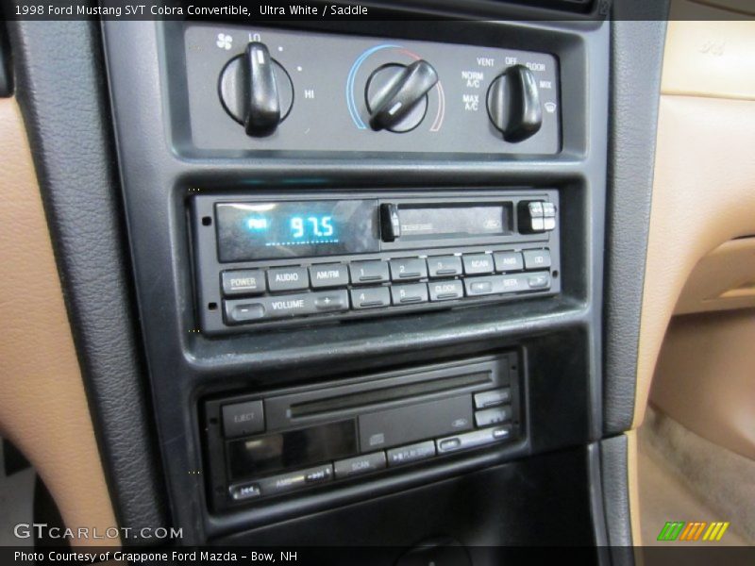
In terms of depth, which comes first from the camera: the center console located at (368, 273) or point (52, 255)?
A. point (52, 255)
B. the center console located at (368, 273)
A
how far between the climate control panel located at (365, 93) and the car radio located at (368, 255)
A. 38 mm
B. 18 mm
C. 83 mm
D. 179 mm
C
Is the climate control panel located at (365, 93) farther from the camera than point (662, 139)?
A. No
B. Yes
A
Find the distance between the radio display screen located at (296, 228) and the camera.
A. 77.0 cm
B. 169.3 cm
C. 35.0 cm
C
